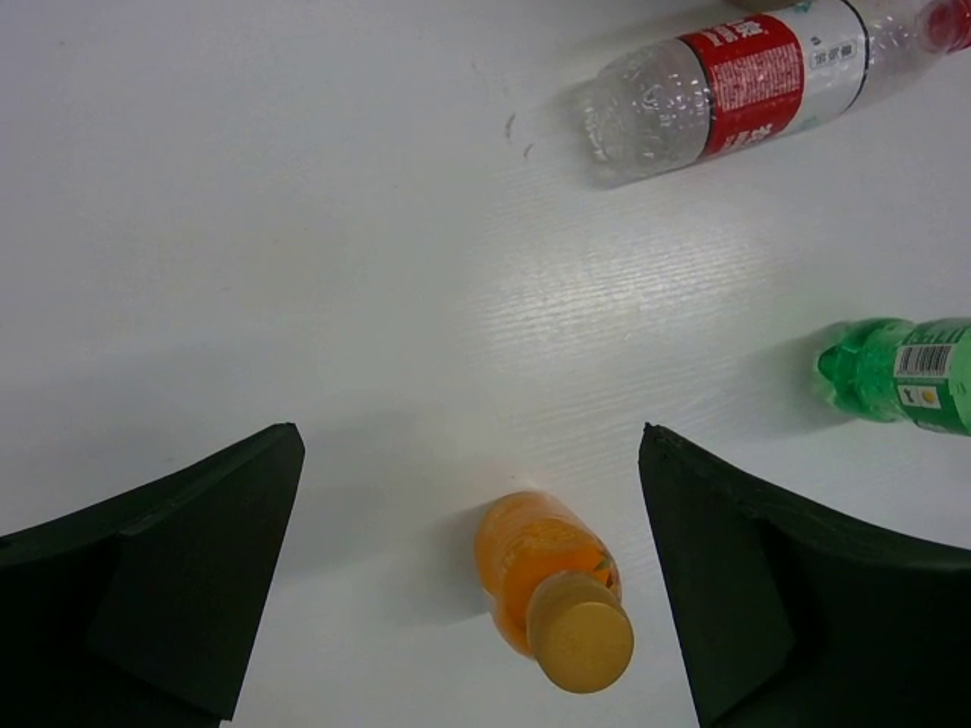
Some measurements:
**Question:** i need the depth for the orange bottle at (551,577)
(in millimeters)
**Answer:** Roughly 251mm from the viewpoint.

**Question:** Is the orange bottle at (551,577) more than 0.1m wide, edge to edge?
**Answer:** No

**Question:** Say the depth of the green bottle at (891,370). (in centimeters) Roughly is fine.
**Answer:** I'd say 30cm.

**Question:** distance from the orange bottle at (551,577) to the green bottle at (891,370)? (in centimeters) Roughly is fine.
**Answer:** Around 21cm.

